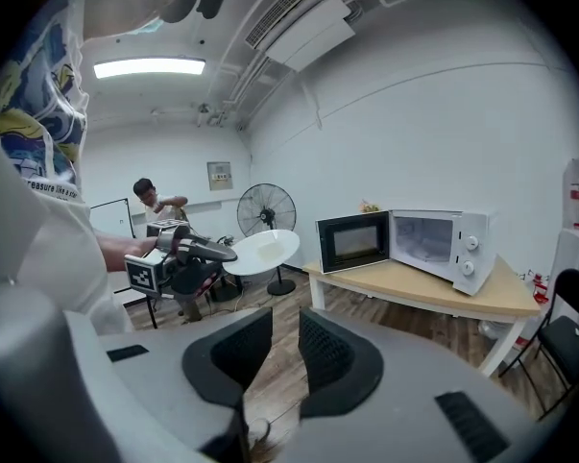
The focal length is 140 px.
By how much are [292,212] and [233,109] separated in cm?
216.0

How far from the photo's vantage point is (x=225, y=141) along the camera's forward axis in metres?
2.412

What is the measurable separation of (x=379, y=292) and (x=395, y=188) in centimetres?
103.6

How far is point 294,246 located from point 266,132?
263.1 centimetres

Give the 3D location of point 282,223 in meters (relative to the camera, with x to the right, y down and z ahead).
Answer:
(-0.083, -0.101, 1.783)

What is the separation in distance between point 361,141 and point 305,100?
1.017 meters

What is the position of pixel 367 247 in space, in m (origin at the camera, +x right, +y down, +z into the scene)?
(0.358, 0.072, 0.623)

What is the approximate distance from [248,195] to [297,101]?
1498mm

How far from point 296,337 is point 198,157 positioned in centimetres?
298.1

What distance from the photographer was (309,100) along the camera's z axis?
4.865ft

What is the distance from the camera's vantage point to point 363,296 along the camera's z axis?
1434 millimetres

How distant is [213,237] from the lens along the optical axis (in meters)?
2.394

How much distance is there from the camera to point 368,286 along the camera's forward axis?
492 millimetres

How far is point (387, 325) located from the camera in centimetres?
96.9

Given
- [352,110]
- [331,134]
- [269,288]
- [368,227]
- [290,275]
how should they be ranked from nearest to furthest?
[368,227]
[352,110]
[331,134]
[269,288]
[290,275]

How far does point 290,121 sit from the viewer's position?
178.4cm

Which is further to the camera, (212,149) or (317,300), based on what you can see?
(212,149)

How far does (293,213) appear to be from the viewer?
1.788 m

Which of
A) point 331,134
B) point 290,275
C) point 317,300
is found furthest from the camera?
point 290,275

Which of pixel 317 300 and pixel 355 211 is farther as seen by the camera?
pixel 355 211

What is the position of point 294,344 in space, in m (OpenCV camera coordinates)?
(0.044, 0.911, 0.996)

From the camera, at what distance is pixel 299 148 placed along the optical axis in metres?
1.783

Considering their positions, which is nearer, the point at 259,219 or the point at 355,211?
the point at 355,211
